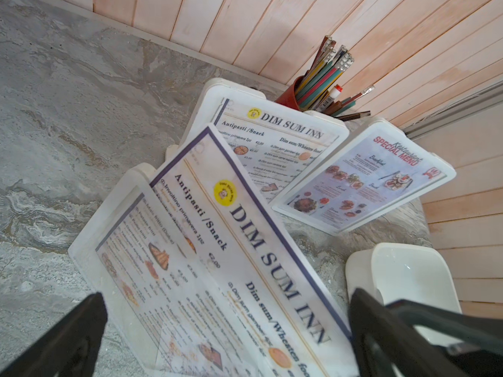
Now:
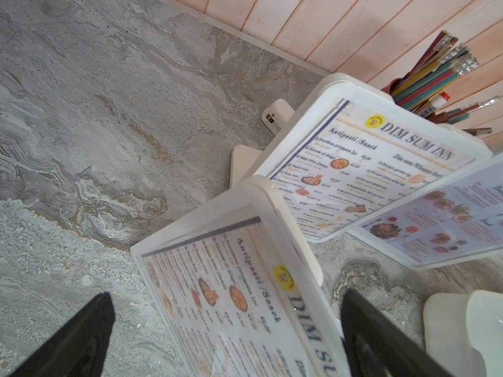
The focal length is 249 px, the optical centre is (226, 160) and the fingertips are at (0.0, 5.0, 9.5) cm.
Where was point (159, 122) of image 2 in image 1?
[91, 131]
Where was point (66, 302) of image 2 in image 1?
[5, 309]
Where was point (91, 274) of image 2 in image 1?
[30, 279]
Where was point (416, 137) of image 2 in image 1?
[289, 122]
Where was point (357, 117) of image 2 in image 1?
[239, 111]
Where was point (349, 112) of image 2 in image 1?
[232, 107]
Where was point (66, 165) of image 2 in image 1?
out of view
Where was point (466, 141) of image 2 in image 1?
[327, 122]
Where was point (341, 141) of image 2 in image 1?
[234, 131]
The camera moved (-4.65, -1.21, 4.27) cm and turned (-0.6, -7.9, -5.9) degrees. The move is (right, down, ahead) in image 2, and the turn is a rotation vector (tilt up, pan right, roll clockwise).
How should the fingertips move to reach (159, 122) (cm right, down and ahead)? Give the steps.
Match in image 1: (91, 131)
Lens distortion: small
Corrected for the turn = (91, 131) rotated by (0.6, 7.9, 5.9) degrees = (136, 119)
Shift in x = 136 - 159 = -23 px
Pixels from centre = 136 - 226 = -90 px
Depth = (focal length · move right - pixels from centre · move ahead) / shift = (249 · (-4.65) - (-90) · 4.27) / (-23) = (-1157.85 - (-384.3)) / (-23) = -773.55 / (-23) = 33.6 cm
Right of the camera ≈ -9.0 cm
Down from the camera ≈ -4.8 cm
From the fingertips = (right, down, depth) - fingertips = (-9.0, -4.8, 33.6) - (0.0, 5.0, 9.5) = (-9.0, -9.8, 24.1) cm
Would closing now pinch that exact spot? no
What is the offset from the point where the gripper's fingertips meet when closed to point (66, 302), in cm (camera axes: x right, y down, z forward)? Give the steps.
Match in image 1: (5, 309)
Lens distortion: small
Corrected for the turn = (5, 309) rotated by (0.6, 7.9, 5.9) degrees = (49, 271)
Shift in y = 271 - 302 = -31 px
Pixels from centre = 271 - 160 = 111 px
Depth = (focal length · move down - pixels from centre · move ahead) / shift = (249 · (-1.21) - 111 · 4.27) / (-31) = (-301.29 - 473.97) / (-31) = -775.26 / (-31) = 25.0 cm
Right of the camera ≈ -16.1 cm
Down from the camera ≈ 13.4 cm
From the fingertips = (right, down, depth) - fingertips = (-16.1, 13.4, 25.0) - (0.0, 5.0, 9.5) = (-16.1, 8.4, 15.5) cm
Would closing now pinch that exact spot? no
